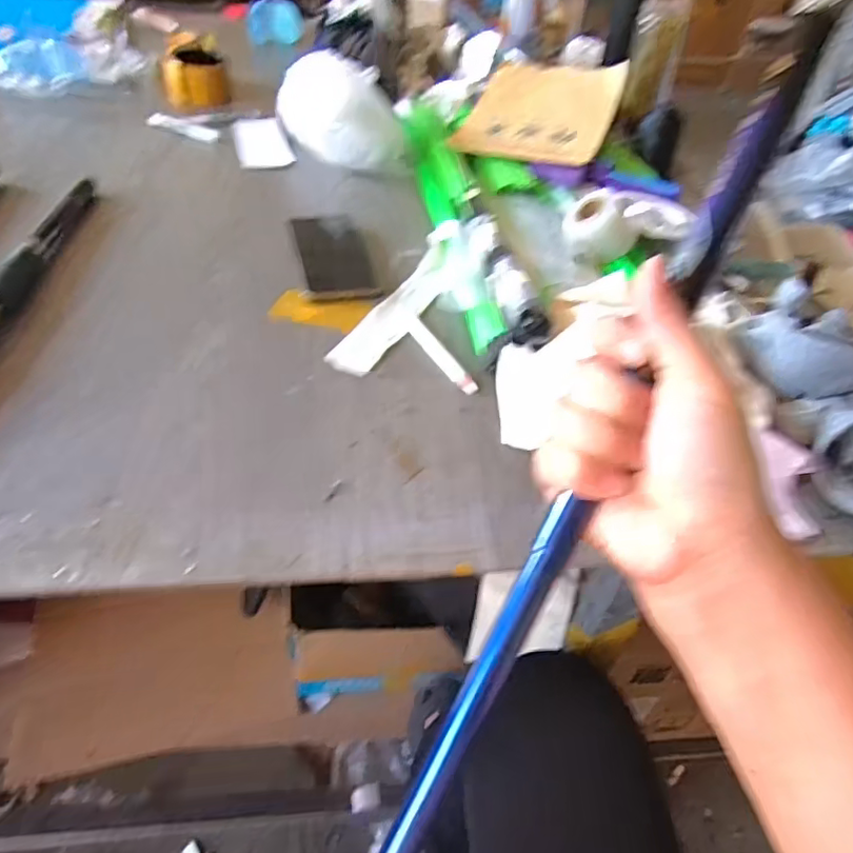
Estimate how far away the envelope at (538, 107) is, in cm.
83.3
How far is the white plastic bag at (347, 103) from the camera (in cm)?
79.8
